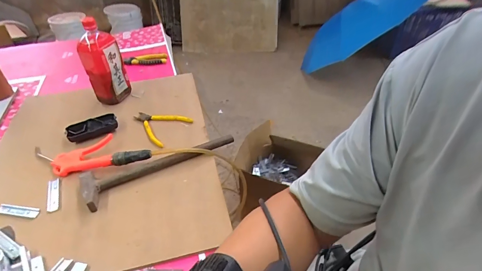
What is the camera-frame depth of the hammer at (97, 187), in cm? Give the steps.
Edges: (88, 208), (231, 135)
True size across the view ≈ 33.8 cm
Size in pixels = √((231 - 88)² + (208 - 135)²) = 161 px
Focal length ≈ 280 px
Depth = focal length · true size / size in pixels = 280 · 33.8 / 161 = 58.8 cm
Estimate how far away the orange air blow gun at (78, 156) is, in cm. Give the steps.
Edges: (52, 168), (150, 150)
True size across the view ≈ 21.1 cm
Size in pixels = √((150 - 52)² + (168 - 150)²) = 100 px
Depth = focal length · true size / size in pixels = 280 · 21.1 / 100 = 59.1 cm
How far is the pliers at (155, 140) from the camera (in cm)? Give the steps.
Edges: (134, 119), (192, 119)
True size across the view ≈ 14.1 cm
Size in pixels = 192 - 134 = 58 px
Depth = focal length · true size / size in pixels = 280 · 14.1 / 58 = 68.1 cm
